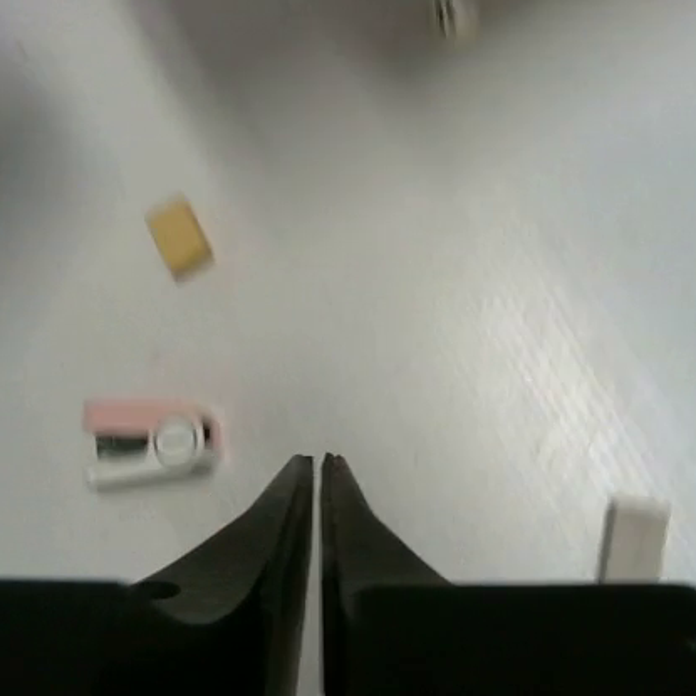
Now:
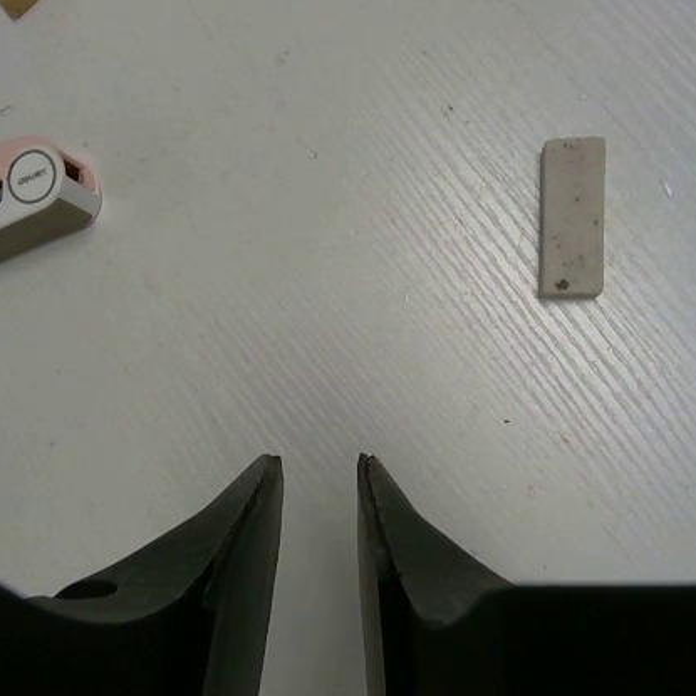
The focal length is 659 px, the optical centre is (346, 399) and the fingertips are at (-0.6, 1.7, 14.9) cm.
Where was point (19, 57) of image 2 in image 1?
[176, 315]
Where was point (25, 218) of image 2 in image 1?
[165, 475]
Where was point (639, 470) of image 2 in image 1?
out of view
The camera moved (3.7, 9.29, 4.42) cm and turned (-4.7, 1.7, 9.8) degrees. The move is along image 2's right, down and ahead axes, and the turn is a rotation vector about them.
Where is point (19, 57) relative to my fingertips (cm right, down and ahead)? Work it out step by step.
In image 1: (176, 315)
Lens distortion: small
Corrected for the turn = (176, 315) rotated by (4.7, -1.7, -9.8) degrees = (136, 291)
Disparity in y = 291 − 57 = 234 px
Pixels from centre = 291 − 399 = -108 px
Depth = (focal length × move down − pixels from centre × move ahead) / disparity = (659 × 9.29 − (-108) × 4.42) / 234 = (6122.11 − (-477.36)) / 234 = 6599.47 / 234 = 28.2 cm
Right of the camera ≈ -14.2 cm
Down from the camera ≈ -14.8 cm
From the fingertips = (right, down, depth) − fingertips = (-14.2, -14.8, 28.2) − (-0.6, 1.7, 14.9) = (-13.6, -16.5, 13.3) cm
If I closed now, would that point be between the fingertips? no
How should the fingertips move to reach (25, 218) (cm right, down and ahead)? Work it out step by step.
In image 1: (165, 475)
Lens distortion: small
Corrected for the turn = (165, 475) rotated by (4.7, -1.7, -9.8) degrees = (156, 453)
Disparity in y = 453 − 218 = 235 px
Pixels from centre = 453 − 399 = 54 px
Depth = (focal length × move down − pixels from centre × move ahead) / disparity = (659 × 9.29 − 54 × 4.42) / 235 = (6122.11 − 238.68) / 235 = 5883.43 / 235 = 25.0 cm
Right of the camera = (x − centre x) × depth / focal length = (25 − 346) × 25.0 / 659 = -12.2 cm
Down from the camera = (y − centre y) × depth / focal length = (218 − 399) × 25.0 / 659 = -6.9 cm
From the fingertips = (right, down, depth) − fingertips = (-12.2, -6.9, 25.0) − (-0.6, 1.7, 14.9) = (-11.6, -8.6, 10.1) cm
If I closed now, would that point be between the fingertips? no
